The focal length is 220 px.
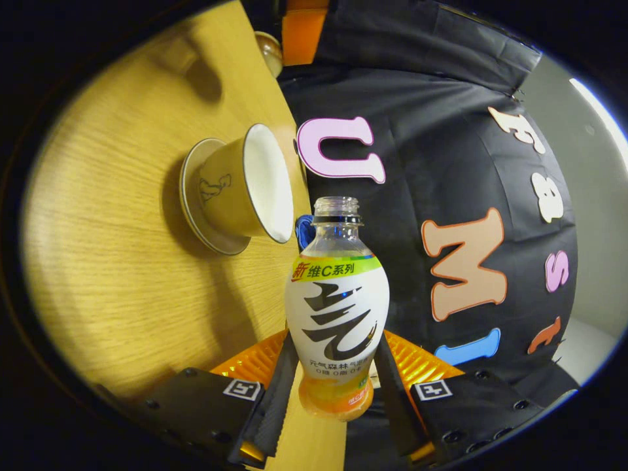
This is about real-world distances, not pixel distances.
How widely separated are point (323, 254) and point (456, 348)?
79.7cm

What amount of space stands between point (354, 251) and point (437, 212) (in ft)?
2.01

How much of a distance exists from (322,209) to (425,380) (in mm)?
118

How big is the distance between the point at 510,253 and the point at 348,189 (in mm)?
662

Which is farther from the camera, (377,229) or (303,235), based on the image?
(377,229)

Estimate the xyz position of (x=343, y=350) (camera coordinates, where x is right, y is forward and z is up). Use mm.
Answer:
(14, 94, -68)

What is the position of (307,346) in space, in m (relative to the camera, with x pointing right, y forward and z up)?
(-0.005, 0.101, -0.069)

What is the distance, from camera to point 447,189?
22.86 inches

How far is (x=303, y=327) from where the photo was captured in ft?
0.33

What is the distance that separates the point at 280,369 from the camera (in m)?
0.09

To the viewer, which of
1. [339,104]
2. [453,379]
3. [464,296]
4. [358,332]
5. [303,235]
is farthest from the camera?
[339,104]

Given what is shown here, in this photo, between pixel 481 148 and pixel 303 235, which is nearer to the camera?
pixel 303 235

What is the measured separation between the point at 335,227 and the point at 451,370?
11.1 centimetres

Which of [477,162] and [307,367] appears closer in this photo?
[307,367]

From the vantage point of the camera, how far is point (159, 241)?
0.316 feet

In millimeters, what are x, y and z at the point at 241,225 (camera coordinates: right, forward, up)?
(-45, 124, 7)

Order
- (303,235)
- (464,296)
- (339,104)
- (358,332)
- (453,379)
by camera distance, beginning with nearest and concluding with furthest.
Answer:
(453,379)
(358,332)
(303,235)
(464,296)
(339,104)

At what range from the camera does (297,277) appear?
0.11m

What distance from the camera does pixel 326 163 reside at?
0.67 m

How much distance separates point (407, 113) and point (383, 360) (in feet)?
2.89

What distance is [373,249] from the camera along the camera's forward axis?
638 mm

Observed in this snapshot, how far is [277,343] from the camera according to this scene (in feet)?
0.38

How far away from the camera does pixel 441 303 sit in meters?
0.56
